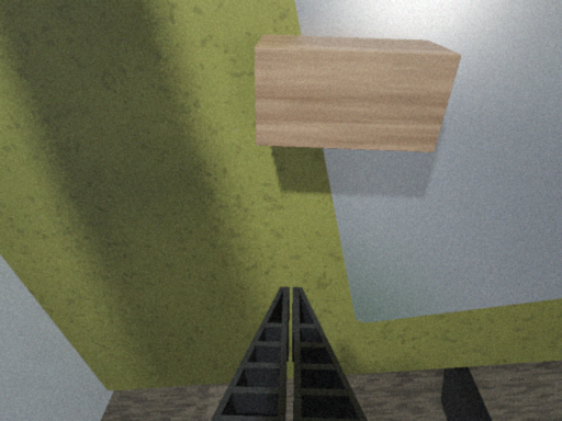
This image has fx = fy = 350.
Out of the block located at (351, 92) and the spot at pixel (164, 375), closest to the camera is the block located at (351, 92).
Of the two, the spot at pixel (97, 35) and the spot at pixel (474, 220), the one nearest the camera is the spot at pixel (97, 35).
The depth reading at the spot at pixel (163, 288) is 39.0 cm.
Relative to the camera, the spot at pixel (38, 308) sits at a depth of 41.0 cm.
